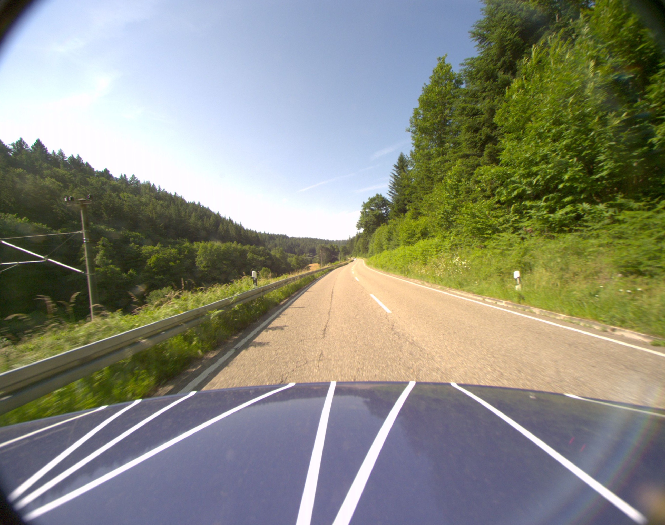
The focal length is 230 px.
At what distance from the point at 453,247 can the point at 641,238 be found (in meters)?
11.0

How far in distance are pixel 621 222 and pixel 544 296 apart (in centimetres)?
318

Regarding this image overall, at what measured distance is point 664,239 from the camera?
232 inches

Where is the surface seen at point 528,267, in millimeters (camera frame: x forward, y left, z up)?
(8335, -6937, -94)

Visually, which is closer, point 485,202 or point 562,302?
point 562,302

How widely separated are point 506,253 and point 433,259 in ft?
25.6

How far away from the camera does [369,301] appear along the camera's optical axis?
9543 mm

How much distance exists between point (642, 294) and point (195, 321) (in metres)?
8.94

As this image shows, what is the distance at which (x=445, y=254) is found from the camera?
16053 mm

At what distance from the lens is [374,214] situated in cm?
7865

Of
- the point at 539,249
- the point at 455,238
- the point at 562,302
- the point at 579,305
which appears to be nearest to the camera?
the point at 579,305

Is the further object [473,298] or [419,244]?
[419,244]

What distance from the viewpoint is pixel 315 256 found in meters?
66.2

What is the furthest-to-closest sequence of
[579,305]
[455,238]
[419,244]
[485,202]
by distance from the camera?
[419,244]
[455,238]
[485,202]
[579,305]

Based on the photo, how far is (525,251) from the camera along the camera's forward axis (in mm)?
9237

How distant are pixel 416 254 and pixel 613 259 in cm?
1418

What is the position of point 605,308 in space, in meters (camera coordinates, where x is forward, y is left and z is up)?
(5.14, -5.98, -0.96)

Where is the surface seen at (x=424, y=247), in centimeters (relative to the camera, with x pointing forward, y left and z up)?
(2075, -806, 157)

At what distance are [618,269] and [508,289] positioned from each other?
108 inches

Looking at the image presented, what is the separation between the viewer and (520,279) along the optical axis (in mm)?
7817

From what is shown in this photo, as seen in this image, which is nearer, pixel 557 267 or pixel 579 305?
pixel 579 305

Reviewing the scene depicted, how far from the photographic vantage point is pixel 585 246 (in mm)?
7940

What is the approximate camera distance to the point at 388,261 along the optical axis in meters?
30.7
